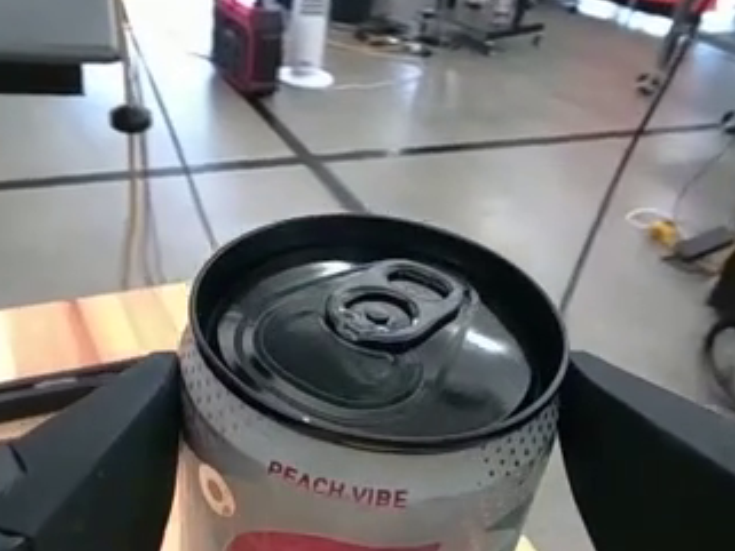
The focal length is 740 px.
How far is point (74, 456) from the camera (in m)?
0.072
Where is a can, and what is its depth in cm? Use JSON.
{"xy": [376, 341], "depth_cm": 10.3}
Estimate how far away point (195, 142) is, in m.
2.940
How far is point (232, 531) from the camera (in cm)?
9.9
